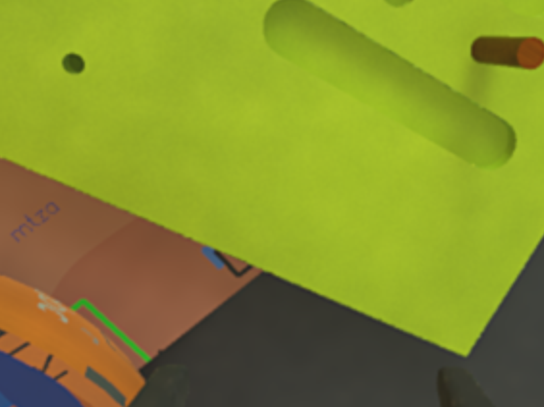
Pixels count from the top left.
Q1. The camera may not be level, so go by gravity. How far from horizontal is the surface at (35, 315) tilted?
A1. 78°

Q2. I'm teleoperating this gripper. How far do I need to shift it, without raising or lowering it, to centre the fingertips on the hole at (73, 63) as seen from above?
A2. 6.9 cm

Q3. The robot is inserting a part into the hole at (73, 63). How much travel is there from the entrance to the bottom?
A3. 0.5 cm

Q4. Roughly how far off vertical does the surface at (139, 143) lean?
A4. 90°

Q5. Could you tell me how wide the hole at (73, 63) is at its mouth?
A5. 0.5 cm

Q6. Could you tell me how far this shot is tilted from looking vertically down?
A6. 20°

